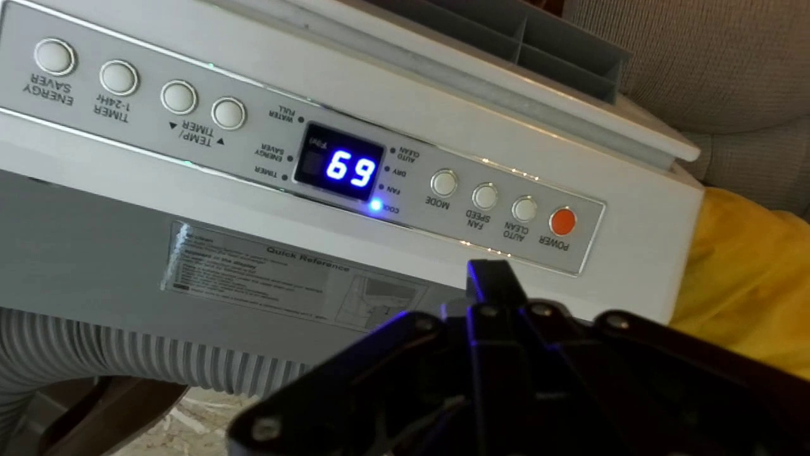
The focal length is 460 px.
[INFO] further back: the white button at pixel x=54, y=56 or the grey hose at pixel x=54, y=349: grey hose
